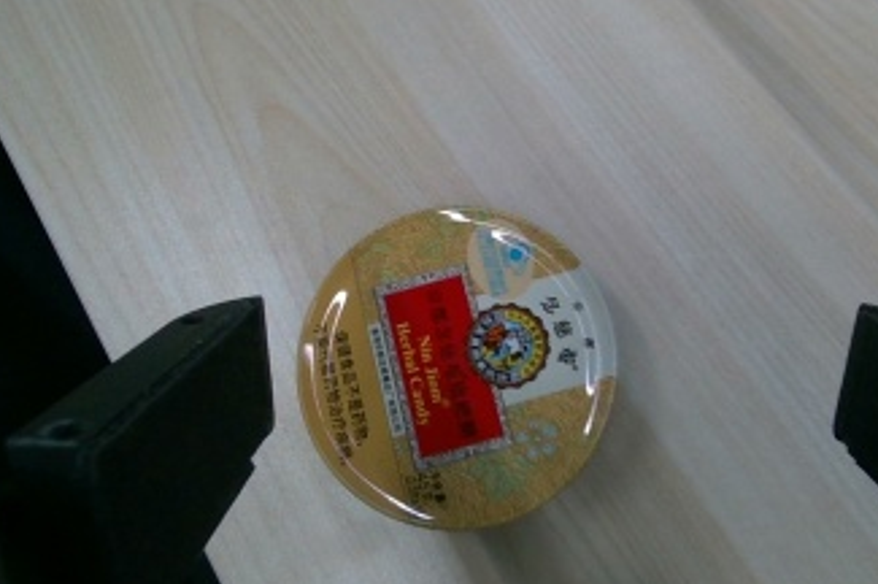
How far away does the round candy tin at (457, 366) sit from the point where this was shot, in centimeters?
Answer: Depth: 12cm.
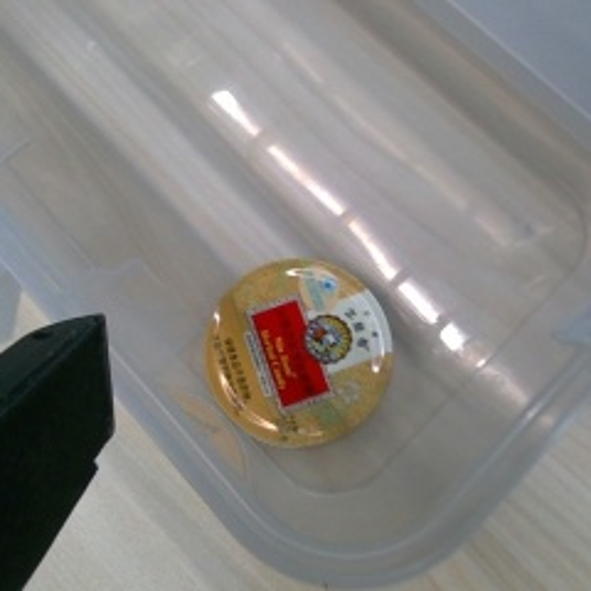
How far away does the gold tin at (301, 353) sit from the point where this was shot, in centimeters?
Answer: Depth: 20cm.
